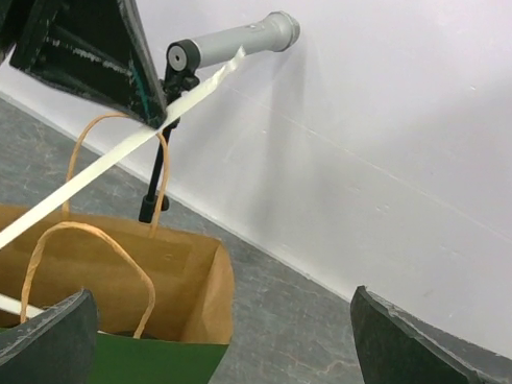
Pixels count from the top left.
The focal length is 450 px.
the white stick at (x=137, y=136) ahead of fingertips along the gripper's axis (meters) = 0.157
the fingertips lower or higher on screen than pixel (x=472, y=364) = higher
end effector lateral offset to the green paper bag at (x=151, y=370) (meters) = 0.058 to the left
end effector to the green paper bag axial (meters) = 0.067
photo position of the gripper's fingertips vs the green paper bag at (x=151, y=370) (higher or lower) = higher
